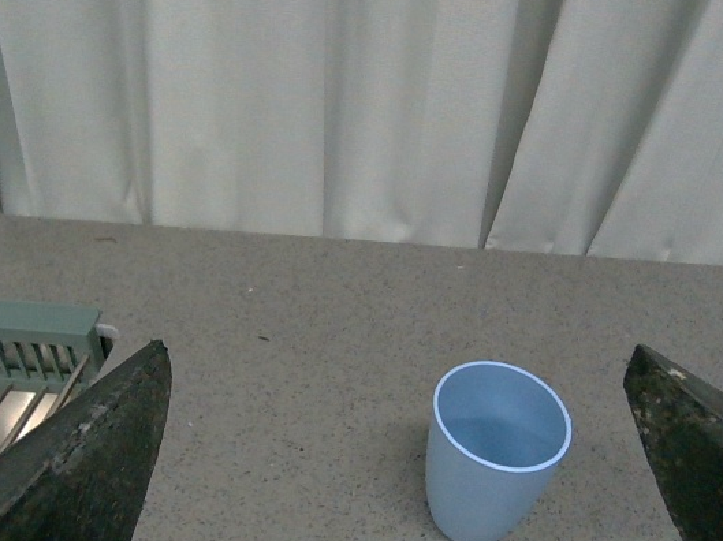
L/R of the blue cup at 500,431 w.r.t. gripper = right
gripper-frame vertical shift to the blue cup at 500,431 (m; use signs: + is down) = 0.210
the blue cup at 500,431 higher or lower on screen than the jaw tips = lower
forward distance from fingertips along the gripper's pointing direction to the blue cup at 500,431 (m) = 0.180
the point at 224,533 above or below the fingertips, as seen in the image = below
